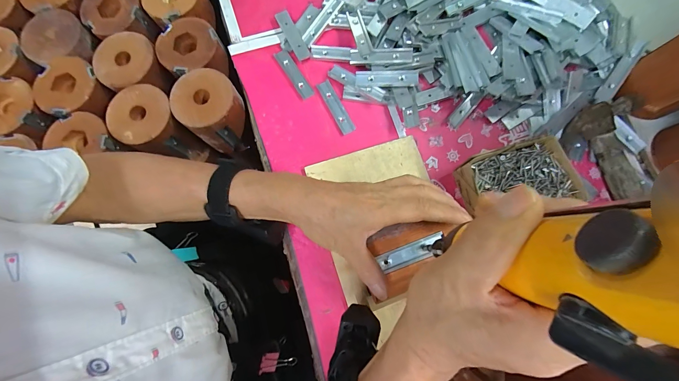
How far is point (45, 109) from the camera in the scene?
0.364 m

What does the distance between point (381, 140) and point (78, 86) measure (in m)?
0.389

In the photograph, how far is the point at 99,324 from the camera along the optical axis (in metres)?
0.195

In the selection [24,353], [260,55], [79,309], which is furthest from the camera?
[260,55]

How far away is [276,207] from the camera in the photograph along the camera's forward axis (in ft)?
0.876

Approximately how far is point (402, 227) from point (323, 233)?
0.256 feet

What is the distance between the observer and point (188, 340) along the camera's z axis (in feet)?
0.866

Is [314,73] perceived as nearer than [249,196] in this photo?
No

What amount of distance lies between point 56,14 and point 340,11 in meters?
0.380

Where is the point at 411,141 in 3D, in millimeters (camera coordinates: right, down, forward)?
(93, -63, 382)

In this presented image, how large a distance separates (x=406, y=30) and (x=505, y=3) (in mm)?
134

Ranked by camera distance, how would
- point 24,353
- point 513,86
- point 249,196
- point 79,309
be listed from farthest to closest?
point 513,86
point 249,196
point 79,309
point 24,353

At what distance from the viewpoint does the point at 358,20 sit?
0.404 meters

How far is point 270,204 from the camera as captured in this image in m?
0.267

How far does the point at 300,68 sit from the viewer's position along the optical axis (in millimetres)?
399

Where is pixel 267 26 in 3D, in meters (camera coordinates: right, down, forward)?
(-0.099, -0.228, 0.410)

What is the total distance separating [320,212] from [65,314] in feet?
0.581

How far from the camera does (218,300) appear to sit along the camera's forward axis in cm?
37.1

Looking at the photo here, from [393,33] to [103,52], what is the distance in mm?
375

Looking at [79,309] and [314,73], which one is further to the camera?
[314,73]

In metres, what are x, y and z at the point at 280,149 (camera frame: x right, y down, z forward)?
(-0.076, -0.052, 0.381)

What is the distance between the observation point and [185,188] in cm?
27.6

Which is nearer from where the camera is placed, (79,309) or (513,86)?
(79,309)
